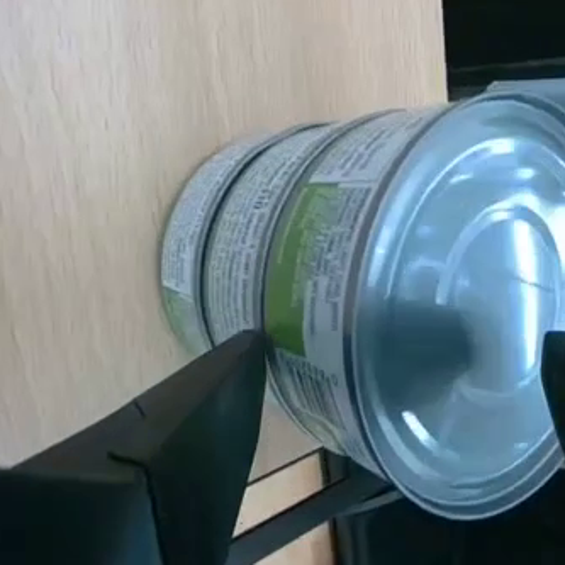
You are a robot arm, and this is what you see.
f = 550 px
The gap from the gripper tips to the plain-lidded tin @ (447, 250) is around 0.023 meters.
